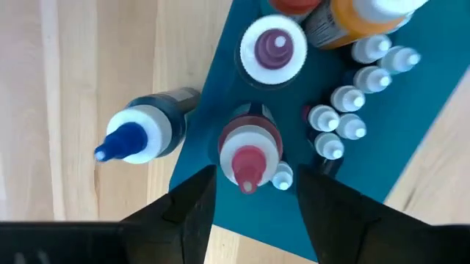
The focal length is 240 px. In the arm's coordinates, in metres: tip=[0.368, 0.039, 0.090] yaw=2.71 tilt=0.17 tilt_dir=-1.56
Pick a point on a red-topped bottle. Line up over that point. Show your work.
Red-topped bottle: at (250, 155)
Spot straight below the gripper: (259, 175)
Error right in the image ≈ -0.005 m
Error up in the image ≈ 0.012 m
Image right, in the arm's axes = (cos(yaw), sin(yaw)) = (cos(2.71), sin(2.71)) = (-0.908, 0.418)
Image up, in the arm's axes = (-sin(yaw), cos(yaw)) = (-0.418, -0.908)
Move = error right * image right + error up * image up = -0.005 * (-0.908, 0.418) + 0.012 * (-0.418, -0.908) = (0.000, -0.013) m
New position = tip + move = (0.368, 0.039) + (0.000, -0.013) = (0.368, 0.026) m
Distance to move = sqrt(0.000^2 + (-0.013)^2) = 0.013 m
Already lined up (within 0.02 m)? 0.013 < 0.02, so yes
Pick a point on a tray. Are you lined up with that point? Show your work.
Tray: at (415, 125)
Spot straight below the gripper: (259, 175)
Error right in the image ≈ 0.103 m
Error up in the image ≈ 0.015 m
Image right, in the arm's axes = (cos(yaw), sin(yaw)) = (cos(2.71), sin(2.71)) = (-0.908, 0.418)
Image up, in the arm's axes = (-sin(yaw), cos(yaw)) = (-0.418, -0.908)
Move = error right * image right + error up * image up = 0.103 * (-0.908, 0.418) + 0.015 * (-0.418, -0.908) = (-0.100, 0.029) m
New position = tip + move = (0.368, 0.039) + (-0.100, 0.029) = (0.268, 0.068) m
Distance to move = sqrt((-0.100)^2 + 0.029^2) = 0.104 m
Lined up (within 0.02 m)? 0.104 >= 0.02, so no
